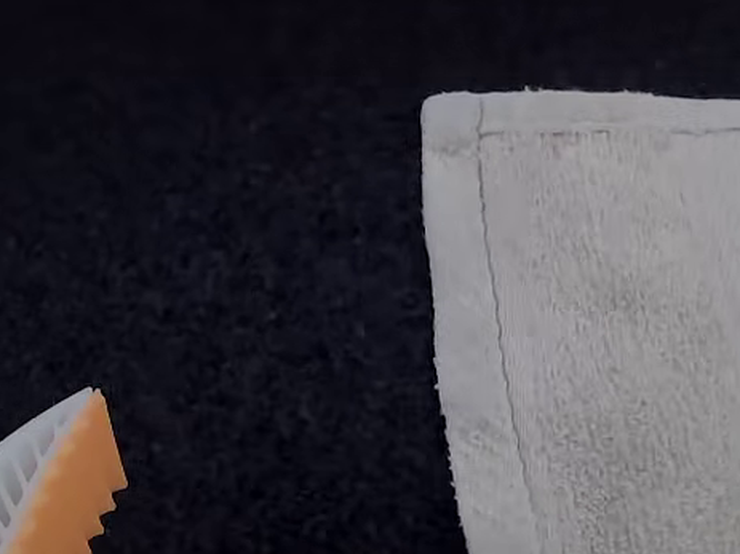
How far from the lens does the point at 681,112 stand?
20.4 cm

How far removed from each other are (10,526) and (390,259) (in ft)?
0.361

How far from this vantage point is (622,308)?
0.183 metres

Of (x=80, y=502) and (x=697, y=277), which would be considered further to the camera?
(x=697, y=277)

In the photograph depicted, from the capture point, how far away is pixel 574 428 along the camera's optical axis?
0.566 ft

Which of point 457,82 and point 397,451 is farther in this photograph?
point 457,82

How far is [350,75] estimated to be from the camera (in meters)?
0.207

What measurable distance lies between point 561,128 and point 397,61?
0.141ft

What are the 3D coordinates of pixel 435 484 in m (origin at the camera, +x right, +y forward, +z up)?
(0.012, 0.168, -0.041)

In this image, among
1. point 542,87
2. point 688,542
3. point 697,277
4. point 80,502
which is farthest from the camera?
point 542,87

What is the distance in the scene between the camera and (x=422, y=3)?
217mm

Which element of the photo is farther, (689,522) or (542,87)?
(542,87)

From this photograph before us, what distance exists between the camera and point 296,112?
203 millimetres

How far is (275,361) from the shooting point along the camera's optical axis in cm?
17.9

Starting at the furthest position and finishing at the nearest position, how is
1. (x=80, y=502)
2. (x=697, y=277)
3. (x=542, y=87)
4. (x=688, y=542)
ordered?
(x=542, y=87) → (x=697, y=277) → (x=688, y=542) → (x=80, y=502)

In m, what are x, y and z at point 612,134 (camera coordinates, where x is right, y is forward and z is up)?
(0.057, 0.201, 0.034)

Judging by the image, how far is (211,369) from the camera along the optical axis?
17.8 cm

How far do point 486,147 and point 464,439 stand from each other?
0.068 metres

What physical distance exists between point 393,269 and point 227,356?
0.040 metres

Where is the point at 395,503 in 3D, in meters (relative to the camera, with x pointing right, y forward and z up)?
(0.005, 0.167, -0.044)

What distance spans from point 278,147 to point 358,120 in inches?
0.77

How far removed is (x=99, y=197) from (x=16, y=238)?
0.023 meters

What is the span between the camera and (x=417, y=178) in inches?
7.73
